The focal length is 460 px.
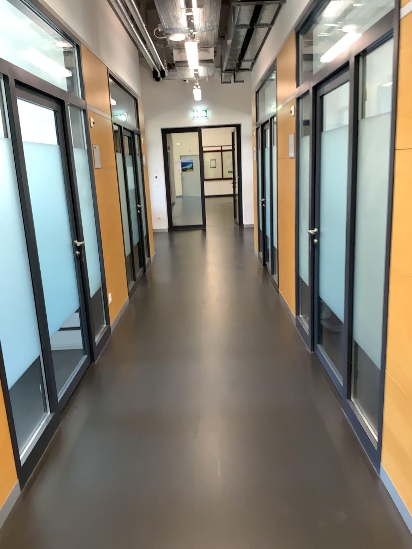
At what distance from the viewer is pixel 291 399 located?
3.04 metres

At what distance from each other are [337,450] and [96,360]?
2103 mm

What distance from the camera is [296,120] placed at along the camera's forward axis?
157 inches

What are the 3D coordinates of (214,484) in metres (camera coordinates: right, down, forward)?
(0.05, 1.07, 2.27)

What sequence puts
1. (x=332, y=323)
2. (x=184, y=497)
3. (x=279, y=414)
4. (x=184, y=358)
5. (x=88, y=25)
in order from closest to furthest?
(x=184, y=497) → (x=279, y=414) → (x=332, y=323) → (x=184, y=358) → (x=88, y=25)

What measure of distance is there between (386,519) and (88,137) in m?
3.52

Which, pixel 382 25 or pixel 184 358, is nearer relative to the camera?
pixel 382 25

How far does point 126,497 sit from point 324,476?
975 mm

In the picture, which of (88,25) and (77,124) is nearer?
(77,124)

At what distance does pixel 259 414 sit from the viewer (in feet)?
9.43

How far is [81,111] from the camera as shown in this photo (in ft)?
12.8

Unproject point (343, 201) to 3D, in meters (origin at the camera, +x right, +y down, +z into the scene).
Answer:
(0.78, -0.38, 2.60)

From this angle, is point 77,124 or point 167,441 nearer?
point 167,441

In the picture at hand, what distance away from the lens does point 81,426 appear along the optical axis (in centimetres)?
283

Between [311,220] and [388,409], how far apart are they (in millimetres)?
1797

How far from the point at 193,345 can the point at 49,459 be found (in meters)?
1.71

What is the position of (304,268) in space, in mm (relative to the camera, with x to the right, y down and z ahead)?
(825, -3, 3791)

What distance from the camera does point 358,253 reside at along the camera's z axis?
97.0 inches

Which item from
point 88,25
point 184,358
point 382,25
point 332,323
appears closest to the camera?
point 382,25

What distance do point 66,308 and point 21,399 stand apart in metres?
0.96

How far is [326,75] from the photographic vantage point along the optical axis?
9.56 feet

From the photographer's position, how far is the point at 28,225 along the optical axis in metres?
2.51

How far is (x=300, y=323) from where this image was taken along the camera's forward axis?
4.14 metres
